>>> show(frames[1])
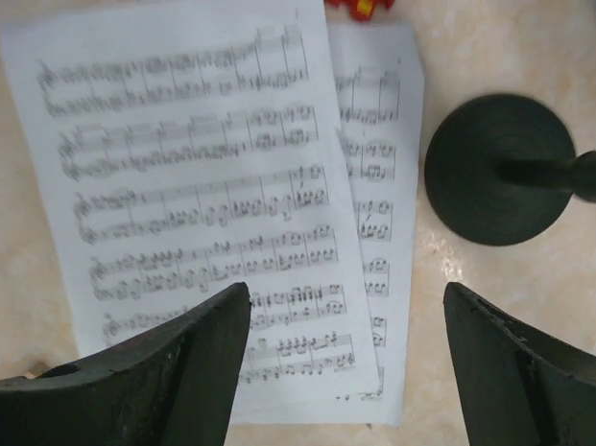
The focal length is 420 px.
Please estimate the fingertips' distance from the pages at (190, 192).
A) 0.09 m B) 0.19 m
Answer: B
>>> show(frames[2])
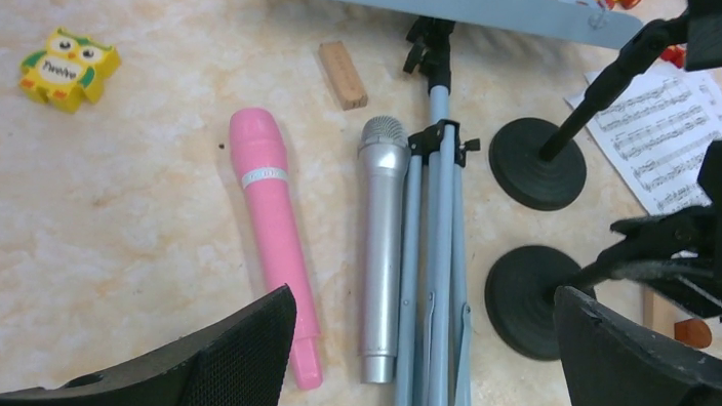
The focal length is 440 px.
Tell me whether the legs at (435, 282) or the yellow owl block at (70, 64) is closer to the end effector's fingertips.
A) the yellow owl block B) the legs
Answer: B
